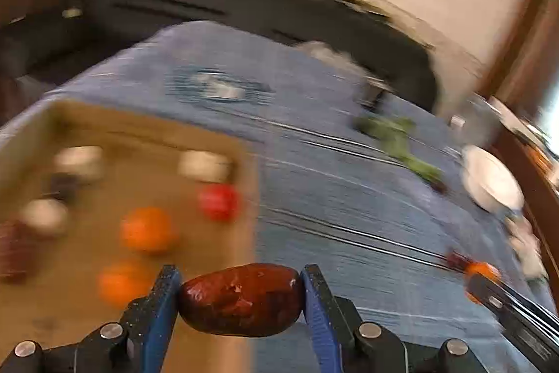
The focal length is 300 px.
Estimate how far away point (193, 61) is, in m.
0.474
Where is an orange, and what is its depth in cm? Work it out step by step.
Location: (147, 228)
Opposite edges: (120, 235), (173, 226)
Apparent size = √((173 − 120)² + (235 − 226)²) = 54 px
Physical size ≈ 3.7 cm
Distance from the camera = focal length × physical size / apparent size = 300 × 3.7 / 54 = 20.6 cm
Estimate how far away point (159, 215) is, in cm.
20.5
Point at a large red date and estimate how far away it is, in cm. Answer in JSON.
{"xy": [254, 300], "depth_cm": 10.3}
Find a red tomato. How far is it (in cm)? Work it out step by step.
Location: (216, 197)
Opposite edges: (199, 202), (237, 202)
Apparent size = 237 − 199 = 38 px
Physical size ≈ 3.0 cm
Distance from the camera = focal length × physical size / apparent size = 300 × 3.0 / 38 = 23.7 cm
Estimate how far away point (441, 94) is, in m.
1.377
